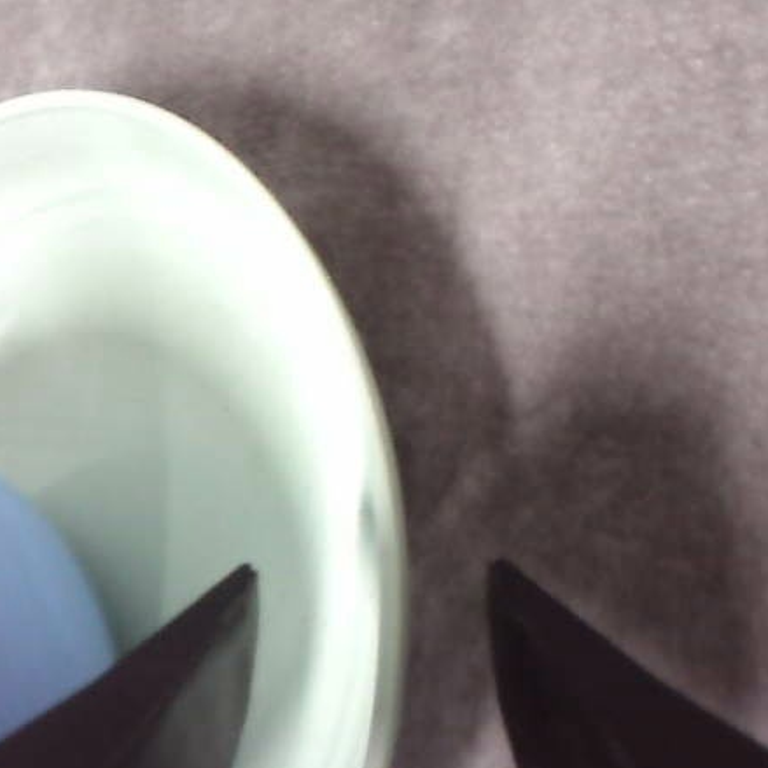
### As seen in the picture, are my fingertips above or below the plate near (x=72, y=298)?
Below.

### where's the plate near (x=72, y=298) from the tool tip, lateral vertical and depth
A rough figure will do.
Left: 72 millimetres, then up: 26 millimetres, then forward: 83 millimetres.

